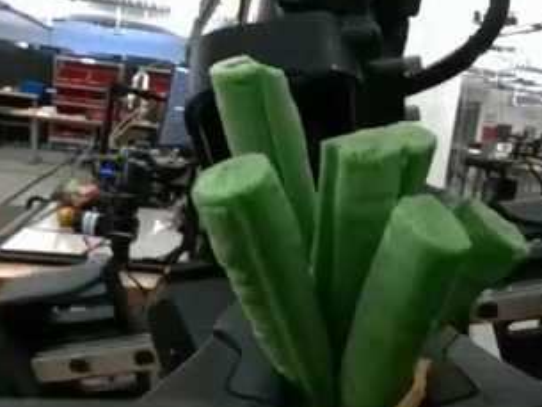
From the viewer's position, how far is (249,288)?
0.220ft

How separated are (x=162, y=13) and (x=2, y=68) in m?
1.506

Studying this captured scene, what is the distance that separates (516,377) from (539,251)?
12.8cm

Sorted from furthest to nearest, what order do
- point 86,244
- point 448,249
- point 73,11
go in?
1. point 73,11
2. point 86,244
3. point 448,249

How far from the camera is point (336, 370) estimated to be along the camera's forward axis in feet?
0.230

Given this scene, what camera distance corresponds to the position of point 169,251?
1713mm

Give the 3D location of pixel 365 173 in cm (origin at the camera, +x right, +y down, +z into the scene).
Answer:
(1.1, -0.4, 7.0)

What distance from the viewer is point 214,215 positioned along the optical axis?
0.218 feet

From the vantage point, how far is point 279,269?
0.067 meters

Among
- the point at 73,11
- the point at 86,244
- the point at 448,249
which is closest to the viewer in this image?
the point at 448,249

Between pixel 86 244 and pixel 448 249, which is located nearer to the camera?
pixel 448 249

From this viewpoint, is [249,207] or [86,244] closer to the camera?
[249,207]

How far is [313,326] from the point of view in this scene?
6.9cm

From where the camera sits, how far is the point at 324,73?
0.156m

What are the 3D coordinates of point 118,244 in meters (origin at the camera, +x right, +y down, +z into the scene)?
(-0.419, 0.112, 1.587)

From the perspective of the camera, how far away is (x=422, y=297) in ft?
0.202

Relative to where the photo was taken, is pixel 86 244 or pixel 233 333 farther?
pixel 86 244

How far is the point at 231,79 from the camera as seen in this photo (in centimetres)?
8.0

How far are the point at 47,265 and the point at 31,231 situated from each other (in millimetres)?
309

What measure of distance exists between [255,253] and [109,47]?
5378mm

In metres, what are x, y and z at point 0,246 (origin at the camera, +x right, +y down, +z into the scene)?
(-0.770, 0.121, 1.641)
